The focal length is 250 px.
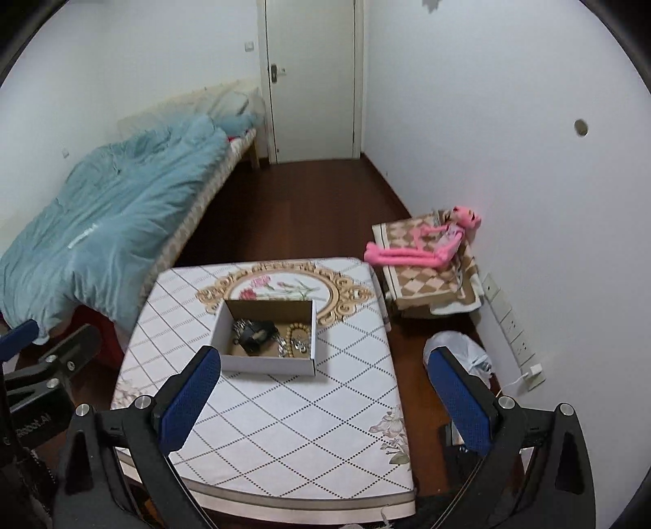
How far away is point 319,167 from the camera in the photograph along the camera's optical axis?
88.47 inches

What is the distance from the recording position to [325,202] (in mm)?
1736

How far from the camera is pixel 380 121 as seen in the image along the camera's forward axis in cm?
168.0

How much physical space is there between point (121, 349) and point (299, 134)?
2.307 m

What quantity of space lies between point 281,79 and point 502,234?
2180 millimetres

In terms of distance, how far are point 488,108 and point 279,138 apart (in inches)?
80.22

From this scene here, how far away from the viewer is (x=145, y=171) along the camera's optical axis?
1003 millimetres

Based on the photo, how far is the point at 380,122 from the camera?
168.2cm

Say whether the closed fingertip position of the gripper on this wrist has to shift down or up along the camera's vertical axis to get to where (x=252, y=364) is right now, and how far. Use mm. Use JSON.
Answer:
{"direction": "down", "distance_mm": 108}

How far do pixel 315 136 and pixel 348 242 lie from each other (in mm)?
1442

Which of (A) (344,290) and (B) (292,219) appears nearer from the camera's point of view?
(A) (344,290)

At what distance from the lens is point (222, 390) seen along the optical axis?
0.390m

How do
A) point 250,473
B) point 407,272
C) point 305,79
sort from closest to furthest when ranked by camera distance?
point 250,473 → point 407,272 → point 305,79

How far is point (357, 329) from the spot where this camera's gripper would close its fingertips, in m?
0.366

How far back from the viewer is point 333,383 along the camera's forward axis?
0.405 metres

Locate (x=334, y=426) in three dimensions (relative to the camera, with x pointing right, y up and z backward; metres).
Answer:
(0.017, -0.239, -0.350)

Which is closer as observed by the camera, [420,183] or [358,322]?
[358,322]

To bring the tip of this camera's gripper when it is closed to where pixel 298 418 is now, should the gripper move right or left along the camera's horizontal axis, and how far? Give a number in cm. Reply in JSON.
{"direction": "left", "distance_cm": 4.3}

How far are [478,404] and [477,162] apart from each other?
961 mm

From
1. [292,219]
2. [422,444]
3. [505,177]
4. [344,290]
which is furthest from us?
[292,219]

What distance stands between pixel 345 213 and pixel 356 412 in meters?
1.416

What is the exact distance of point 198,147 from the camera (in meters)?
1.107

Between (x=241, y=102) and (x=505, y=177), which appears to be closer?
(x=505, y=177)

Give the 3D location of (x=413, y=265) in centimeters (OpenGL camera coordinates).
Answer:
(34.7, 4.3, -93.3)

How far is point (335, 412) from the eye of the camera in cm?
36.8

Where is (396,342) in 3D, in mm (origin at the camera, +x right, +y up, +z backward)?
(288, -262, -942)

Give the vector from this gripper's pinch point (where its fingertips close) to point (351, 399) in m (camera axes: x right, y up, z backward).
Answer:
(0.044, -0.169, -0.254)
